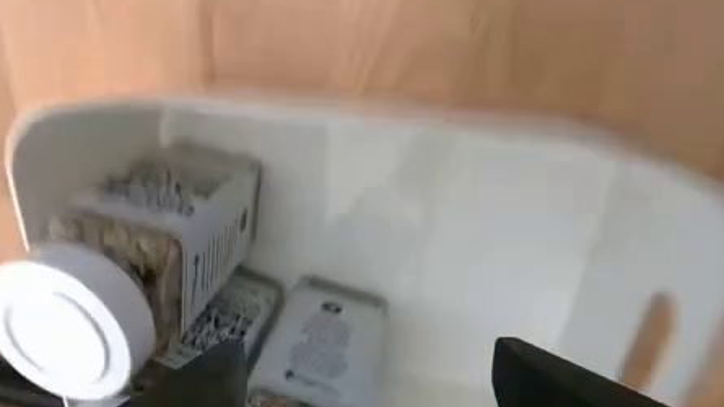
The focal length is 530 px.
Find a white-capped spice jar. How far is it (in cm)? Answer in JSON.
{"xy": [90, 305], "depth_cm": 12.9}
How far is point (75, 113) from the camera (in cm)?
15.3
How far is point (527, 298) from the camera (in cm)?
22.3
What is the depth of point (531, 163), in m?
0.196
